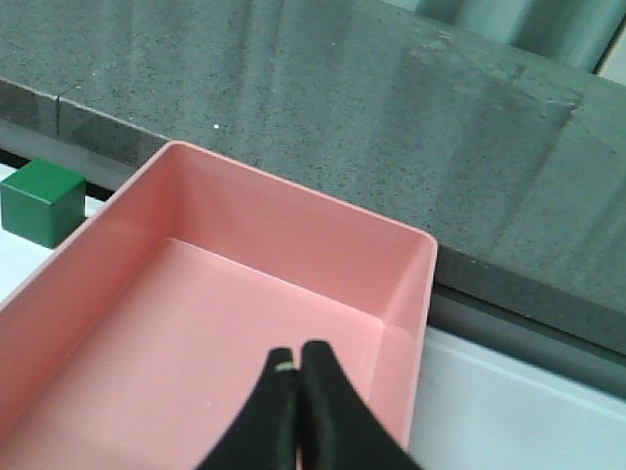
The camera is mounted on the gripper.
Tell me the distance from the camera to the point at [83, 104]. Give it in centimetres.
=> About 52.4 cm
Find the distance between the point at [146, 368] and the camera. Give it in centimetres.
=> About 44.4 cm
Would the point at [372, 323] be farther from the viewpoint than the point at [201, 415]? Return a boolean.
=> True
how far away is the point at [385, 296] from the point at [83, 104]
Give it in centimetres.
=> About 31.3 cm
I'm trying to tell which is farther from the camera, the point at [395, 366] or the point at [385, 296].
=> The point at [385, 296]
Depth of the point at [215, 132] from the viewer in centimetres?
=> About 54.9 cm
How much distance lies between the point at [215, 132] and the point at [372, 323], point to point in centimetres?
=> About 22.3 cm
